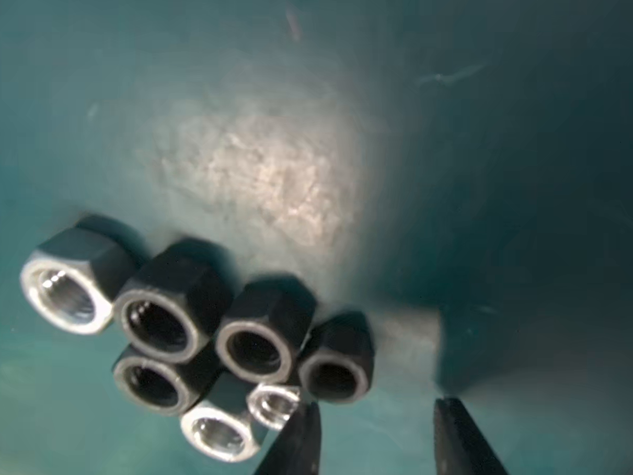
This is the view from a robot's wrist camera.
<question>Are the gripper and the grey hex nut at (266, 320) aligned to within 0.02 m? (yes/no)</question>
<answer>No.</answer>
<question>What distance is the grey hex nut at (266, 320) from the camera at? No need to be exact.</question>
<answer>0.08 m.</answer>
